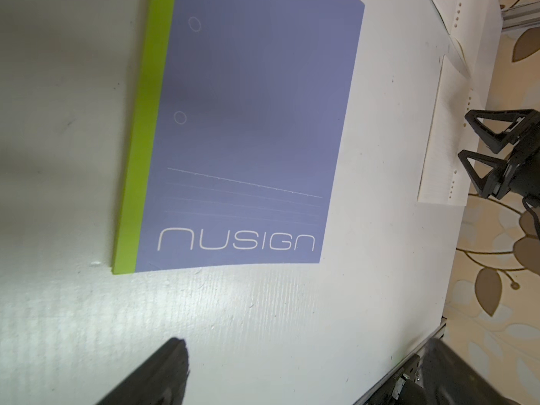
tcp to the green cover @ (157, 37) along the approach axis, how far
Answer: 3.5 in
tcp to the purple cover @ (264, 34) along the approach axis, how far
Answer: 5.5 in
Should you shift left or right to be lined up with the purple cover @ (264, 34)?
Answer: left
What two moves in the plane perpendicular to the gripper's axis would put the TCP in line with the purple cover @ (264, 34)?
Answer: 1.1 in to the left, 4.2 in up
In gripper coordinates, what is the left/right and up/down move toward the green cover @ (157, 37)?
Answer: 3.0 in to the left, 4.0 in up
